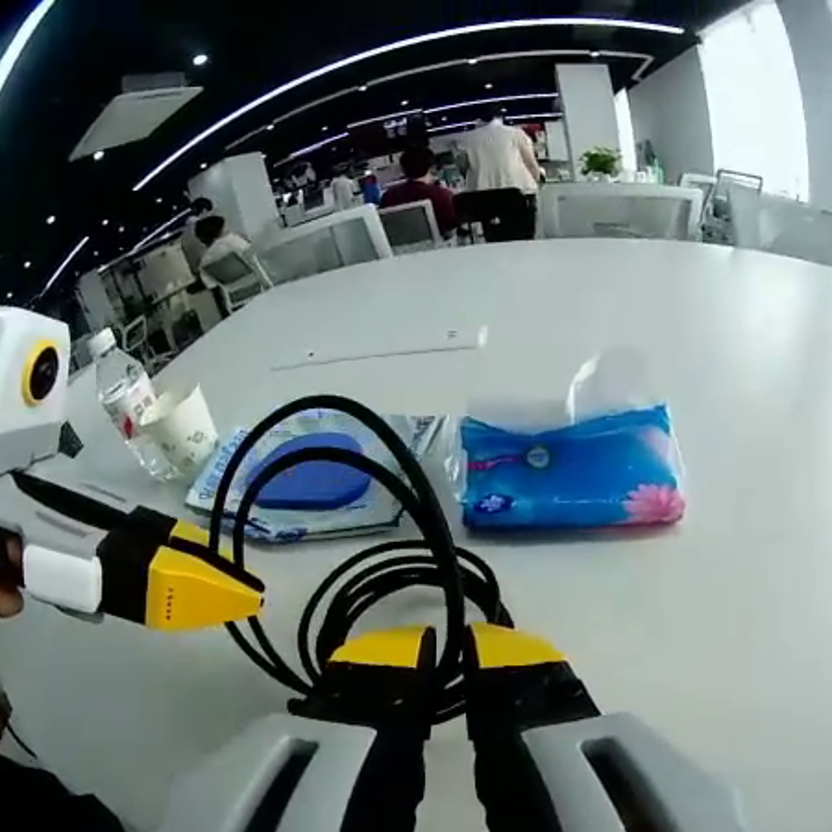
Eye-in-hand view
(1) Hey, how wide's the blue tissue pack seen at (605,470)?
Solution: Side to side, the width of the blue tissue pack seen at (605,470) is about 0.060 metres.
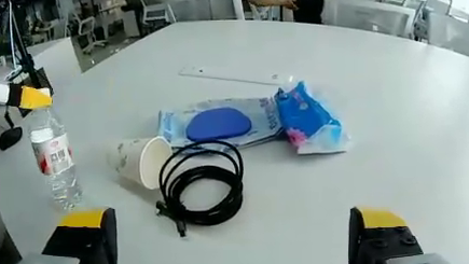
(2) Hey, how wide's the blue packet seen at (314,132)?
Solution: Side to side, the width of the blue packet seen at (314,132) is about 0.075 metres.
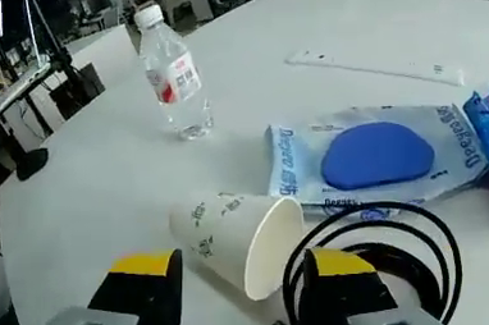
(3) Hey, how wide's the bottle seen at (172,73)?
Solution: Side to side, the width of the bottle seen at (172,73) is about 0.055 metres.
